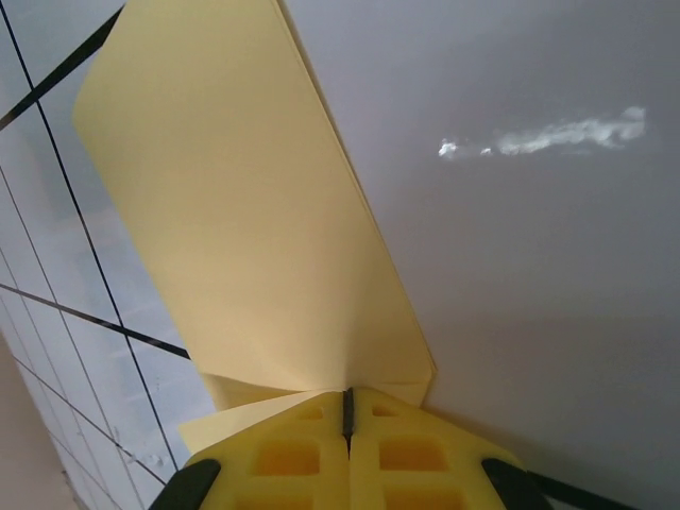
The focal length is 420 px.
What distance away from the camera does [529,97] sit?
0.05 m

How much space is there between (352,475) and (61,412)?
0.44m

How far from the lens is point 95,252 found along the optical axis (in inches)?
6.88

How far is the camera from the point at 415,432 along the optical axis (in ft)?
0.23

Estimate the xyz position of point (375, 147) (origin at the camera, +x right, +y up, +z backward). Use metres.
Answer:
(0.006, 0.018, -0.069)

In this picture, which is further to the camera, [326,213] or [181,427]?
[181,427]

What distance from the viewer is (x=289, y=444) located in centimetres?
7.0

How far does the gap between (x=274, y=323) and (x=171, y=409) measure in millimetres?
108

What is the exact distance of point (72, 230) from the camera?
18.4 cm

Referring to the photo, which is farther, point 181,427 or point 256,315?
point 181,427

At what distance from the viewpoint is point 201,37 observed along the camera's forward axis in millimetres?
86

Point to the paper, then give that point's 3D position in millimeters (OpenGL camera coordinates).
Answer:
(244,214), at (-22, 10, -96)

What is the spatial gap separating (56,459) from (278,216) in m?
0.66

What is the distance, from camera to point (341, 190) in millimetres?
76

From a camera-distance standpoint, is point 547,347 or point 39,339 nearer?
point 547,347

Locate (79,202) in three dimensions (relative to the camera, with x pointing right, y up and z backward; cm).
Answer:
(-10.5, 2.3, -16.8)

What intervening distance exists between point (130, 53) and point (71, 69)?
0.04 m

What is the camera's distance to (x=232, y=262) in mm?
107
